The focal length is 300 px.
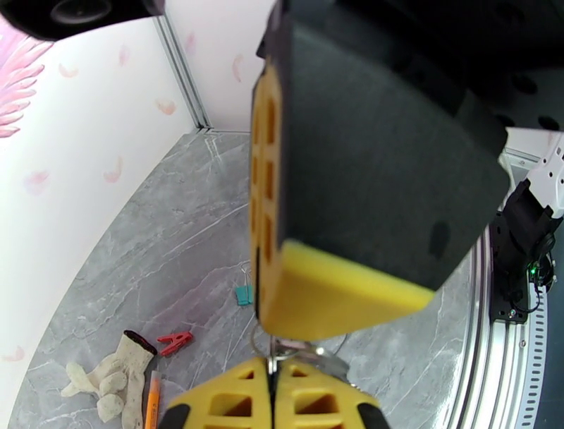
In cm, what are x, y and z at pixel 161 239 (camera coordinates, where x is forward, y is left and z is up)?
(53.1, 21.8, -3.5)

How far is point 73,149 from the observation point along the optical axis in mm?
493

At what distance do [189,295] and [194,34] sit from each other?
2.024 feet

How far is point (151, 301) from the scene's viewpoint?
17.46 inches

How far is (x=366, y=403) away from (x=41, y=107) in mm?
647

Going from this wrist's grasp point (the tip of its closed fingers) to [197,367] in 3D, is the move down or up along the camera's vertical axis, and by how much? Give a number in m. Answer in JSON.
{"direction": "down", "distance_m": 0.151}

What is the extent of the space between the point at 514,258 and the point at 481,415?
213 mm

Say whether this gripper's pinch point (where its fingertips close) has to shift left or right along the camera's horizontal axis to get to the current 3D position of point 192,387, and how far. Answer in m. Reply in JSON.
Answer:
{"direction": "left", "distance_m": 0.115}

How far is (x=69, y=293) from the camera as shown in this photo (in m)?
0.49

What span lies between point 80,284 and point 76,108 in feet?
1.21

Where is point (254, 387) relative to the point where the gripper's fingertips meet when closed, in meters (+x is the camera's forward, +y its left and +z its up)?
(-0.021, 0.008, 0.004)

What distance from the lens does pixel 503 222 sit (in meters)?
0.38

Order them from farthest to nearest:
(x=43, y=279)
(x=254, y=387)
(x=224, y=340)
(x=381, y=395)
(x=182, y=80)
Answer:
(x=182, y=80) > (x=43, y=279) > (x=224, y=340) > (x=381, y=395) > (x=254, y=387)

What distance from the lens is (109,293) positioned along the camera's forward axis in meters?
0.47

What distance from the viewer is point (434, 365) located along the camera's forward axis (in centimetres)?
29.1

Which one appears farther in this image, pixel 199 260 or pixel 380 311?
pixel 199 260

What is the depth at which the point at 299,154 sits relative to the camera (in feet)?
0.13

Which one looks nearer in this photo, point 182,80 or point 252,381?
point 252,381

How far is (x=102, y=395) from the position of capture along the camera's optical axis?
0.996 feet

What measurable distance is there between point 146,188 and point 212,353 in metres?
0.44

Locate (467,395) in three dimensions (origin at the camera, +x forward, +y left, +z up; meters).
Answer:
(0.249, -0.236, -0.215)

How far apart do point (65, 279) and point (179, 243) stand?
0.963ft

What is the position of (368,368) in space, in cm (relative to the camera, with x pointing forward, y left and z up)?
(31.3, -11.2, -17.9)

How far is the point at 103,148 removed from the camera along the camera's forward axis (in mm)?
565

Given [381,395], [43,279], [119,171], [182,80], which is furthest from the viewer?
[182,80]

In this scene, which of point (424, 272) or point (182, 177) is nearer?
point (424, 272)

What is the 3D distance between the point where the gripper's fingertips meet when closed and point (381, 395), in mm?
280
